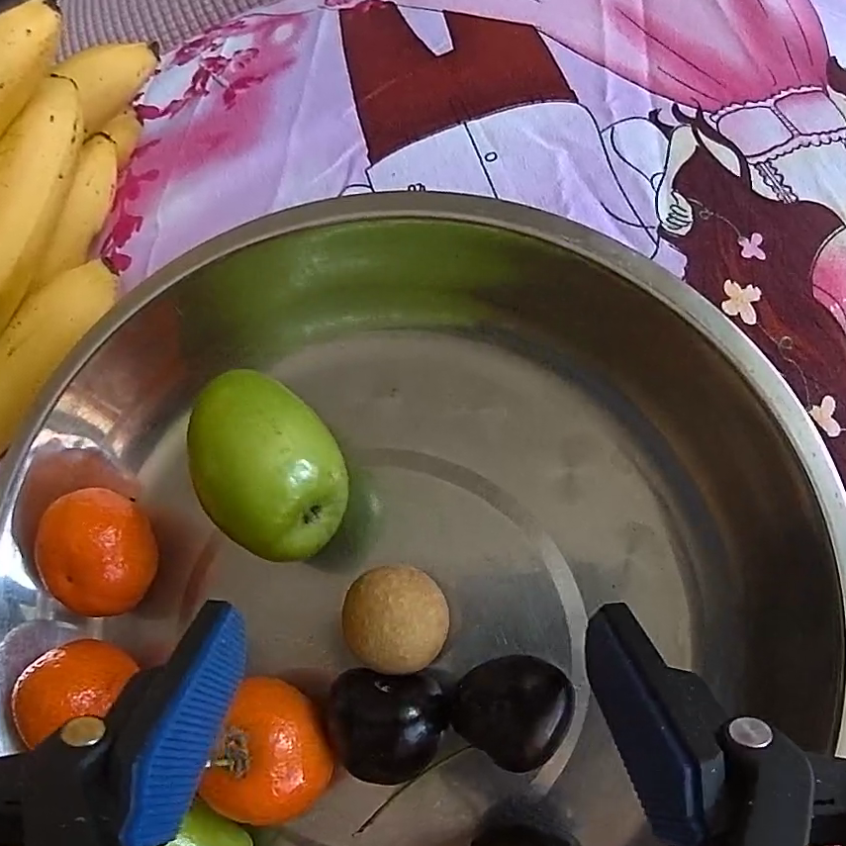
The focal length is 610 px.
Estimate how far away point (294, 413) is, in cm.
14.7
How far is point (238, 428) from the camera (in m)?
0.14
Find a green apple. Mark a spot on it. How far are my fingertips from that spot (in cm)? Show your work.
Where the fingertips would meet: at (415, 615), depth ≈ 12.9 cm
Green apple: at (269, 471), depth ≈ 13.9 cm
Ahead = object depth - fingertip depth = 13.9 - 12.9 = 1.0 cm
Right of the fingertips ≈ -3.4 cm
Down from the fingertips ≈ -3.1 cm
Straight-line distance = √(ahead² + right² + down²) = √(1.0² + (-3.4)² + (-3.1)²) = 4.7 cm
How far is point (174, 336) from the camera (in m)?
0.17
